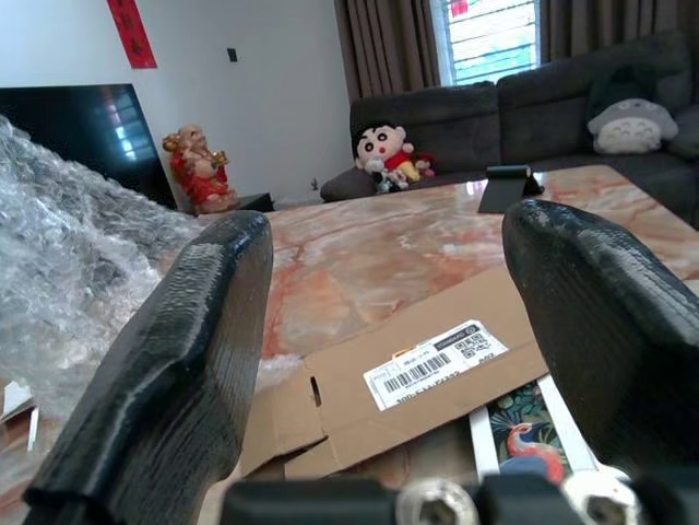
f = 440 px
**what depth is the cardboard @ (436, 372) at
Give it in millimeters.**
302 mm or so.

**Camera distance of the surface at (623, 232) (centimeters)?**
The camera is 7.0 cm from the surface at (623, 232).

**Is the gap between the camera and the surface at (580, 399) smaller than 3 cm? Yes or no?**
No.

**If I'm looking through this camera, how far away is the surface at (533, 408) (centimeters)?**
Somewhere near 26.1 cm.

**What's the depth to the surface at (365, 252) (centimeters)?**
I'd say 66.1 cm.

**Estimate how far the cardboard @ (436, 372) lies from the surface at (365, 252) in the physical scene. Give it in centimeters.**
Somewhere around 37.0 cm.

